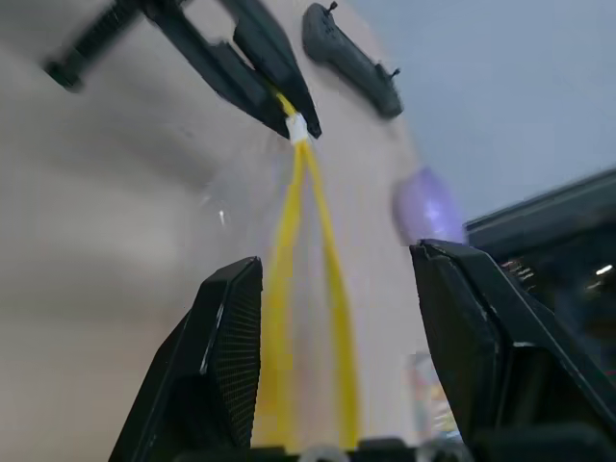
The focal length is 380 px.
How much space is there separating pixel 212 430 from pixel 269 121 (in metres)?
0.17

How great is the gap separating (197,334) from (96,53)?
0.19 m

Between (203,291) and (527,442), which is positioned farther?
(203,291)

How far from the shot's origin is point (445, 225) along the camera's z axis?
20.03 inches

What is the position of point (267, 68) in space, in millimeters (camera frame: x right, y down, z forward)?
(-19, -80, 186)

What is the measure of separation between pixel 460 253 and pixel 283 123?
0.15m

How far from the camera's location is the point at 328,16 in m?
0.51

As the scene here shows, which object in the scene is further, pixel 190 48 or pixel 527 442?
pixel 190 48

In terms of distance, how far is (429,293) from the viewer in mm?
85

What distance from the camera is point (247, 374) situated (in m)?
0.08

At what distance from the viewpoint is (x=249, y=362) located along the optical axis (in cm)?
8.2

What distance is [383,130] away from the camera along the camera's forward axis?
2.060 feet

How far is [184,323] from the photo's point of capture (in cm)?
7.0

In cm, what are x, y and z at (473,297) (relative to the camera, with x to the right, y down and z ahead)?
(3.0, 1.2, 6.6)

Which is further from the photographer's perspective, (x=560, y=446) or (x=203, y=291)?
(x=203, y=291)

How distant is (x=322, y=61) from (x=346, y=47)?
0.04 metres

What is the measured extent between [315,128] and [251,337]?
14.9cm

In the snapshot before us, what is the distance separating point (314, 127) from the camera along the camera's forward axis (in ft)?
0.69

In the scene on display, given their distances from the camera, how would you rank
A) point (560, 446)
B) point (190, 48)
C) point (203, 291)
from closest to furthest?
point (560, 446), point (203, 291), point (190, 48)

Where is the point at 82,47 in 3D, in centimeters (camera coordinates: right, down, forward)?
(-11.1, -9.1, 18.6)

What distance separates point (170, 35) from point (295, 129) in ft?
0.25

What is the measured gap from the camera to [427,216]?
506 millimetres

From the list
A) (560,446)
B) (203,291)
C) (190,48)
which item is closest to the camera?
(560,446)
